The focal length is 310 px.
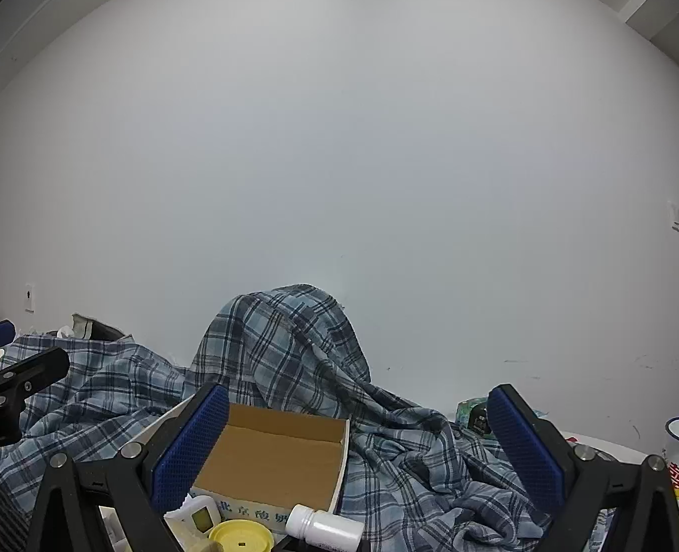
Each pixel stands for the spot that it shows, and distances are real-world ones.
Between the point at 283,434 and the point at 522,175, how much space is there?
65.6cm

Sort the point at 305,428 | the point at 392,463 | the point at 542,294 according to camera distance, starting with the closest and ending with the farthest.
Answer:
the point at 392,463 < the point at 305,428 < the point at 542,294

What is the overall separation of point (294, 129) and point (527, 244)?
0.527m

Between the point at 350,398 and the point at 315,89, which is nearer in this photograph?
the point at 350,398

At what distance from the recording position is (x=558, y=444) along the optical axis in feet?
0.194

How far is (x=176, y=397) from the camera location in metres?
0.414

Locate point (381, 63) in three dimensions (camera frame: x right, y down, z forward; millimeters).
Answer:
(89, -483, 573)

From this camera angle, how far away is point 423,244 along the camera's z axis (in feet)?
1.812

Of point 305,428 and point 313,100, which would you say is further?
point 313,100

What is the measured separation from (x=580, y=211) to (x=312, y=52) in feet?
2.354

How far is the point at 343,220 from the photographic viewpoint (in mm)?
564

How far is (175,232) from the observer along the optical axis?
1.919 feet

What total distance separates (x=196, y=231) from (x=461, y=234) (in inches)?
20.63

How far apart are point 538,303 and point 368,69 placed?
61.9 cm

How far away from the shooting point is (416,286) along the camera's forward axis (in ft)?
1.803

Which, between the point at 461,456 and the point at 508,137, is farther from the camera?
the point at 508,137

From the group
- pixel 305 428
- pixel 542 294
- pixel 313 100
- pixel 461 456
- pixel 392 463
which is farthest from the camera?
pixel 313 100

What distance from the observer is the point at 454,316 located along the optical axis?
0.542 meters

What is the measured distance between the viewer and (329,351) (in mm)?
414

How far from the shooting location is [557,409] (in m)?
0.510

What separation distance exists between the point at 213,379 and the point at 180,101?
655 millimetres

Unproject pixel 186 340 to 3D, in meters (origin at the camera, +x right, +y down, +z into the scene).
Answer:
(-0.317, 0.128, 0.568)

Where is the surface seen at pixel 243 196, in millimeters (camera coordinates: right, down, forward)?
(-192, -160, 580)
